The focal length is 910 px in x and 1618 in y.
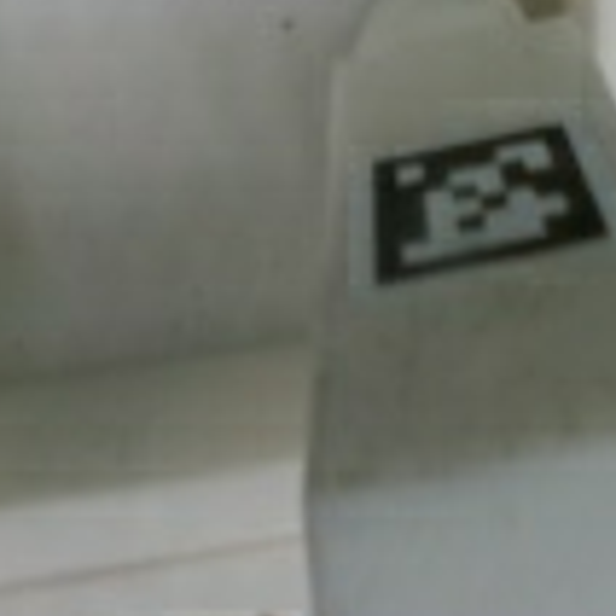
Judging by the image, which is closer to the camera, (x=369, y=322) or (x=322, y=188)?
(x=369, y=322)

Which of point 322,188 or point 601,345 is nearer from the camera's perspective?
point 601,345

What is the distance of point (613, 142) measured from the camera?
0.280ft

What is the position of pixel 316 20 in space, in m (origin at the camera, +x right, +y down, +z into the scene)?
(0.001, -0.025, 0.144)

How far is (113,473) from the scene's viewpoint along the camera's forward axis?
139 mm

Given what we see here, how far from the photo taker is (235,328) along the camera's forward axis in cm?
15.6

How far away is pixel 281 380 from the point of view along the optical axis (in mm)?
150

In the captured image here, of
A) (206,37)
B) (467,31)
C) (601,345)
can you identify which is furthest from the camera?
(206,37)

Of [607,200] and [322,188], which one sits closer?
[607,200]

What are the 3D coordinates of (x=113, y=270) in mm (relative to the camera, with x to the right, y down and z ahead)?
(-31, -4, 155)

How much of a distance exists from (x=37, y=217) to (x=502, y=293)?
0.327 feet

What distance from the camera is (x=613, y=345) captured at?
0.209 ft

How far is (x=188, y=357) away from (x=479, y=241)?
0.086m

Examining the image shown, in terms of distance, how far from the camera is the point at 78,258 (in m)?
0.155

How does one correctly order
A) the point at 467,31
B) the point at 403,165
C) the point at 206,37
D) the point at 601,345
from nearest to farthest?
the point at 601,345, the point at 403,165, the point at 467,31, the point at 206,37

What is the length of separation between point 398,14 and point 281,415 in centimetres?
3.9

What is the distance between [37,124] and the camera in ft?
0.493

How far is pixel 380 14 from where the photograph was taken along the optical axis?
0.465 ft

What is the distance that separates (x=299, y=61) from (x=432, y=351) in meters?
0.081

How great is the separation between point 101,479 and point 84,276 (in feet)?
0.080

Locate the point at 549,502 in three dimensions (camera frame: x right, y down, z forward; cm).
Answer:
(1.6, 0.7, 5.9)

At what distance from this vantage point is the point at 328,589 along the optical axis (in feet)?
0.201

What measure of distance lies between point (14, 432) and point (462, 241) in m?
0.093
